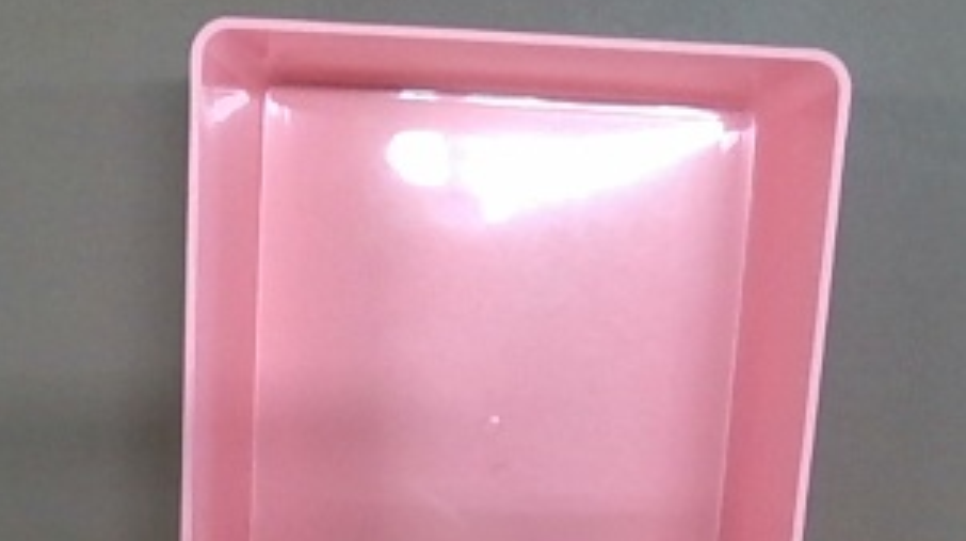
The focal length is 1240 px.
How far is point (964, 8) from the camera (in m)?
0.531
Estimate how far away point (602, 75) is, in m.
0.493
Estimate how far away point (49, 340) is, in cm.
56.9
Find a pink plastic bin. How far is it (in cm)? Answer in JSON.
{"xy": [510, 273], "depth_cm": 55.8}
